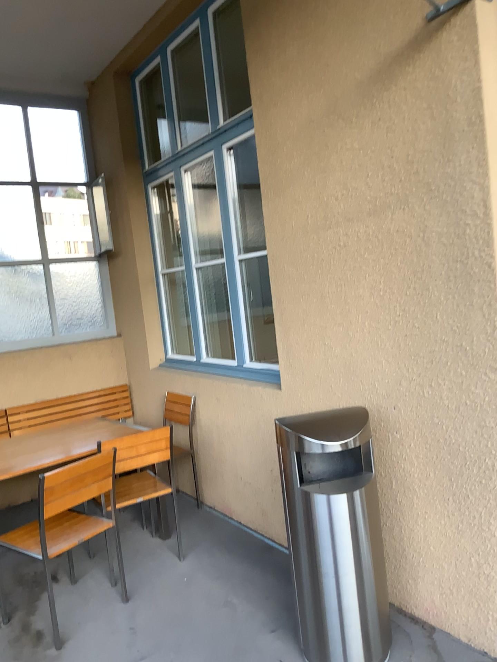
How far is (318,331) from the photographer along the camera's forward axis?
288cm

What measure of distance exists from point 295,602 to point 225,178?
8.42ft

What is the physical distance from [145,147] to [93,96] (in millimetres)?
792

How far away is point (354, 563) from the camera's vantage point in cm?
219

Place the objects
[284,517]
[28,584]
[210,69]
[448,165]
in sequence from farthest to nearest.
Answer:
[210,69] > [28,584] > [284,517] > [448,165]

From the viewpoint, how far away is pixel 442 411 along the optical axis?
2289 millimetres

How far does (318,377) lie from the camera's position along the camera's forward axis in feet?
9.58

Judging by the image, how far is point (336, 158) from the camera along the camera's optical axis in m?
2.60

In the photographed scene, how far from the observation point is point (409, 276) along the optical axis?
235cm

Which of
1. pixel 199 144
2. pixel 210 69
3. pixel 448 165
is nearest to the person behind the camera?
pixel 448 165

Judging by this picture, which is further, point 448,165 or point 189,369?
point 189,369

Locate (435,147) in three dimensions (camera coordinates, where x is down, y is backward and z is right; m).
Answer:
(-0.69, -2.15, 0.73)

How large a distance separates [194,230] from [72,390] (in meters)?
1.90

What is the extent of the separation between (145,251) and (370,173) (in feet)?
8.85

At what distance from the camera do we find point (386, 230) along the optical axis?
95.4 inches

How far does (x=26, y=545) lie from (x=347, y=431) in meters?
1.83

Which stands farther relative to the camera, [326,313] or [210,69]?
[210,69]

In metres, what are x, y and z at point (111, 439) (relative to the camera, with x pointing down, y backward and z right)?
(0.68, -3.24, -0.80)

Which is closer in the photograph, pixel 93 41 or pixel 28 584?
pixel 28 584

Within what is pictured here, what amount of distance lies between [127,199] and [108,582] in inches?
120

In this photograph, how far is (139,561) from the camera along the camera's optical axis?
11.1ft

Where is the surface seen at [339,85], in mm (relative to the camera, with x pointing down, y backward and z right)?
(-1096, -2527, 421)

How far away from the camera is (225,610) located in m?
2.78
